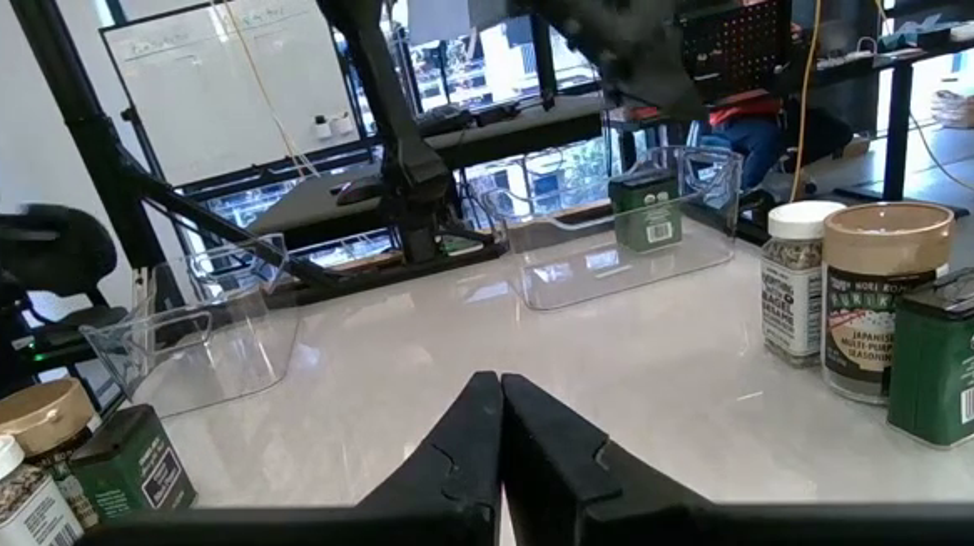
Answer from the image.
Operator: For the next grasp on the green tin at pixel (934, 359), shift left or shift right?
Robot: right
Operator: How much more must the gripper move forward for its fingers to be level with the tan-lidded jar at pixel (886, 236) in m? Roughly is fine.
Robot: 0.19
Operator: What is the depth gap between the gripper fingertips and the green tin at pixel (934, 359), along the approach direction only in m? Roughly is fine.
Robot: 0.15
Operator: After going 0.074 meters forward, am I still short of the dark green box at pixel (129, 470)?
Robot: yes
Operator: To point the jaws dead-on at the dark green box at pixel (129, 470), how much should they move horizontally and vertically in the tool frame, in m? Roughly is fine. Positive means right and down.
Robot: (-0.20, 0.15)
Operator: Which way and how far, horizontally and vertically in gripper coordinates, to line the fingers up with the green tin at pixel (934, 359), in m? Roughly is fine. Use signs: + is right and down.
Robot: (0.24, 0.07)
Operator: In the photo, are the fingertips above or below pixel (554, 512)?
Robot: above
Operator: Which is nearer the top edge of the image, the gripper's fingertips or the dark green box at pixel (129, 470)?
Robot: the gripper's fingertips
